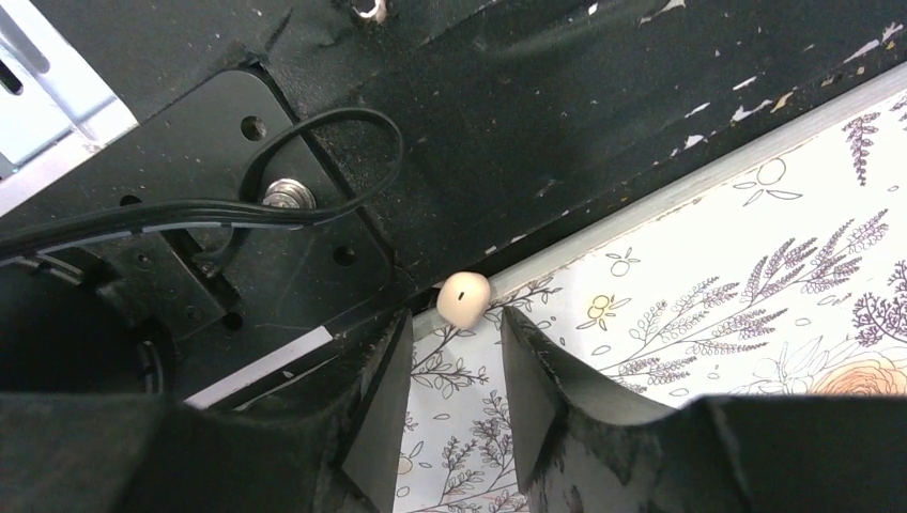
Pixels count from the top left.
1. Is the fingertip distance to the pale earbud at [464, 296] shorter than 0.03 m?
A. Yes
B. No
A
